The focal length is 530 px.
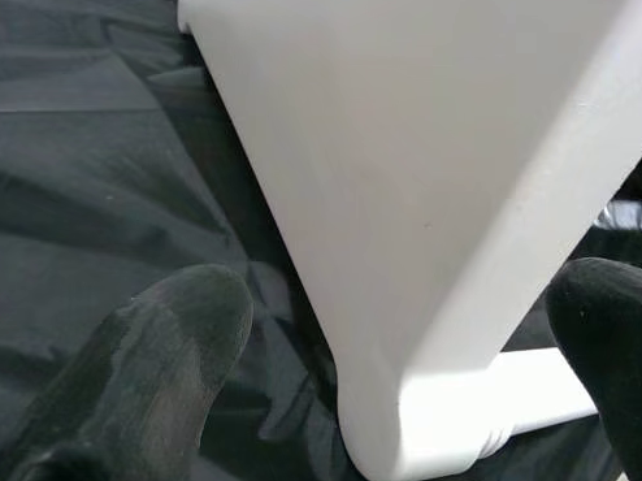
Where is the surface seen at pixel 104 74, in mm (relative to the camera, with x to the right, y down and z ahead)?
(-163, -125, 415)

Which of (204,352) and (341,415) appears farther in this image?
(341,415)

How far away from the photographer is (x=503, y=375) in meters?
0.219

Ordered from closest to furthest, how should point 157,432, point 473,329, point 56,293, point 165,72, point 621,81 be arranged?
point 157,432 → point 621,81 → point 473,329 → point 56,293 → point 165,72

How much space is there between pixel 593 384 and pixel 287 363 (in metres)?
0.184

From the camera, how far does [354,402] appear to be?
0.222 meters

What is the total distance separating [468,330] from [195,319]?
0.122 metres

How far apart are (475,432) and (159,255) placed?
0.184 m

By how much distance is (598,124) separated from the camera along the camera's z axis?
0.129 metres

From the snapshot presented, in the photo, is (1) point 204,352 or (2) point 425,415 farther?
(2) point 425,415

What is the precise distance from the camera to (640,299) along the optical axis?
0.074 metres

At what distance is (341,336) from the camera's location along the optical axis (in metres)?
0.231

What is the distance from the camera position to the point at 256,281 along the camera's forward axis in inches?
11.45

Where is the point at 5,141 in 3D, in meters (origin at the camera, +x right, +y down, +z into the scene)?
(-0.189, -0.060, 0.331)

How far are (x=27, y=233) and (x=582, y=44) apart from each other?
0.268 m

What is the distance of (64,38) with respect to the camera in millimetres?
437

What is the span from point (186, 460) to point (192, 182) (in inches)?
11.16

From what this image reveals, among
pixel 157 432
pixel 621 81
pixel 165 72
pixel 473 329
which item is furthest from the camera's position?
pixel 165 72

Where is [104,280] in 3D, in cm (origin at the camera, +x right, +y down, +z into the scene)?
(-10.7, 2.0, 26.7)

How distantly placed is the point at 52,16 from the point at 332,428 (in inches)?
16.35

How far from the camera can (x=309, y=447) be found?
223mm

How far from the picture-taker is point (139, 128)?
1.229 ft

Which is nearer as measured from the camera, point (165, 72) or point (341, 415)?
point (341, 415)
